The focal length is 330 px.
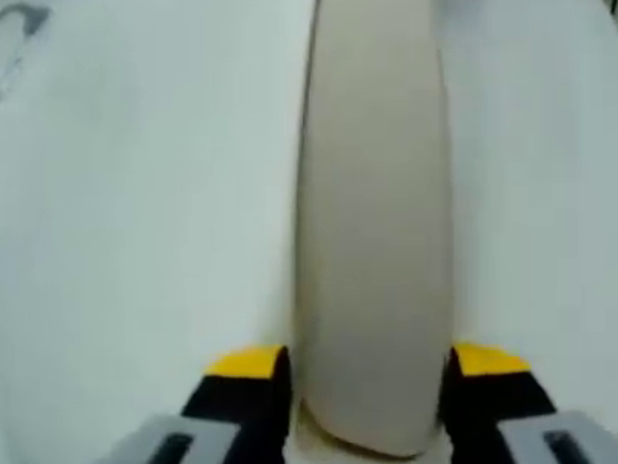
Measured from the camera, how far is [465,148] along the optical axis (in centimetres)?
13.4

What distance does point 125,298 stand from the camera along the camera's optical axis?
13.7cm

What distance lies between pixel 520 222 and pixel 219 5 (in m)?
0.218

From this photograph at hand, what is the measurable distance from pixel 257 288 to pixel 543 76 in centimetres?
19.6

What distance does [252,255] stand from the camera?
135 mm

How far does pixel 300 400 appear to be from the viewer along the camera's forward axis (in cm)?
12.0

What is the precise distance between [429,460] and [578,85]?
0.756ft

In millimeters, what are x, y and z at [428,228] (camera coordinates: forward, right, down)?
(100, 39, -1)

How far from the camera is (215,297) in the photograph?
0.436ft

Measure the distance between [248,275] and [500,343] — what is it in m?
0.113

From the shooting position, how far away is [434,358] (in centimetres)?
9.4

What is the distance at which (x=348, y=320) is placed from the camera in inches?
3.93

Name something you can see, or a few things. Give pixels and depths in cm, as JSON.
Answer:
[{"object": "white table", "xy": [145, 194], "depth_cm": 14.5}, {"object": "closed cutlery case", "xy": [375, 194], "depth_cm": 10.2}]

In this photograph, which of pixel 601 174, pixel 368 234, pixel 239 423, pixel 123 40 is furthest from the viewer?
pixel 123 40

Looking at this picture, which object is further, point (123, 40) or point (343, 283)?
point (123, 40)

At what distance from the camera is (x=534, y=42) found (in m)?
0.142

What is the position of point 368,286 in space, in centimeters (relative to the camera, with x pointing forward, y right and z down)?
(9.9, 1.8, 1.7)

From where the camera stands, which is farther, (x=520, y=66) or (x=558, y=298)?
(x=520, y=66)
